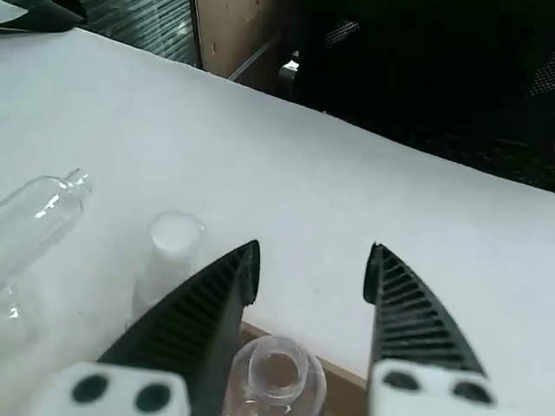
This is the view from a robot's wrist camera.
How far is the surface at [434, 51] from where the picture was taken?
Approx. 432 mm.
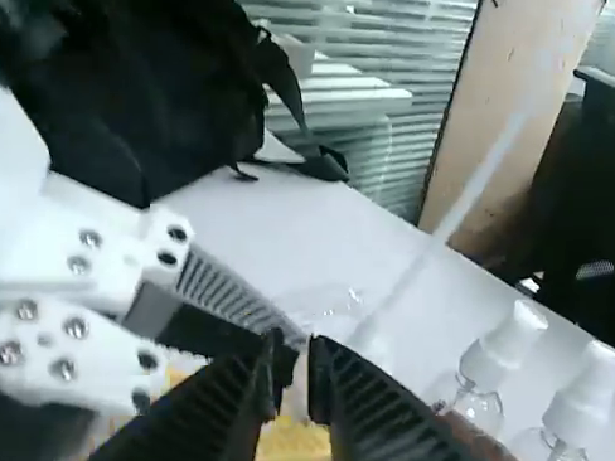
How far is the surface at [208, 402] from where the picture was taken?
Approx. 99 mm.
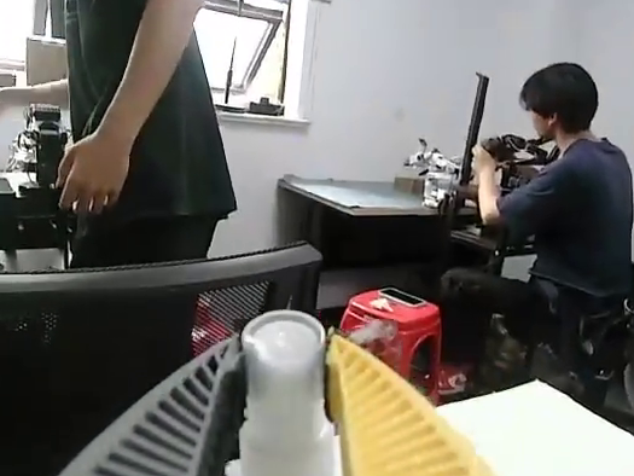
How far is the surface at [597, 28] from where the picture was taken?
Approx. 2882 mm.
